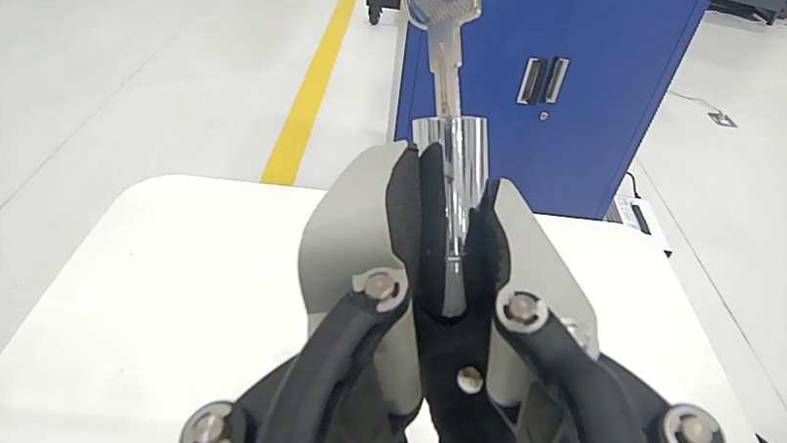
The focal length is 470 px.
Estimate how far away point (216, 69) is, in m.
1.874
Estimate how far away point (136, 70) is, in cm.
177.9
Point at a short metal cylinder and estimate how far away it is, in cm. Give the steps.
Pixel: (460, 135)
Endpoints: (449, 117), (455, 317)
Apparent size = sqrt((455 - 449)^2 + (317 - 117)^2) = 200 px
Actual size ≈ 4.8 cm
Distance from the camera = focal length * actual size / apparent size = 470 * 4.8 / 200 = 11.3 cm
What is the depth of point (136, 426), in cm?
30.8
